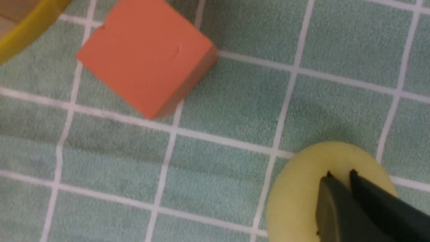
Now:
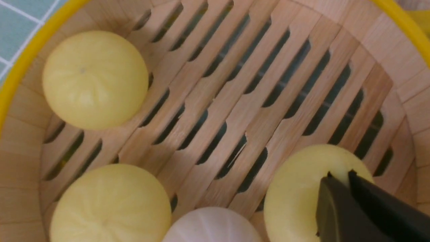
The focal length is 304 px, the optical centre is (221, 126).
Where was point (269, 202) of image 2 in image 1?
moved
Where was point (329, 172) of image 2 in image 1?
on the gripper
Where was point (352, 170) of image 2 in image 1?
on the gripper
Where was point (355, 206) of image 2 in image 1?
on the gripper
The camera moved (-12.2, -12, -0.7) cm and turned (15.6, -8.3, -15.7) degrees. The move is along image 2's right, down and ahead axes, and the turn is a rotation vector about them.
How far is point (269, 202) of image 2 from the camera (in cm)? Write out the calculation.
Match in image 1: it moved, so can't triangulate
Depth ≈ 12.5 cm
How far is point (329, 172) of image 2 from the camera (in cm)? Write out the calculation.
Match in image 1: it moves with the camera, so can't triangulate
Depth ≈ 11.4 cm
